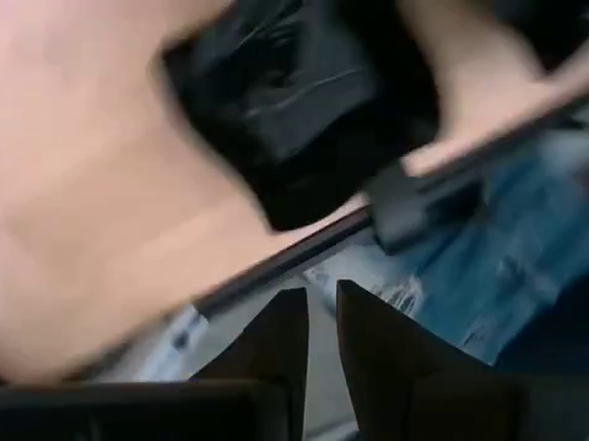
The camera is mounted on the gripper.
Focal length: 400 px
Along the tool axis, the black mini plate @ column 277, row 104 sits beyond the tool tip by 6.6 cm.
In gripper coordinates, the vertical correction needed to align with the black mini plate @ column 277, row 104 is 4.6 cm up.
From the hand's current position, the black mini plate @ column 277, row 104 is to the left.
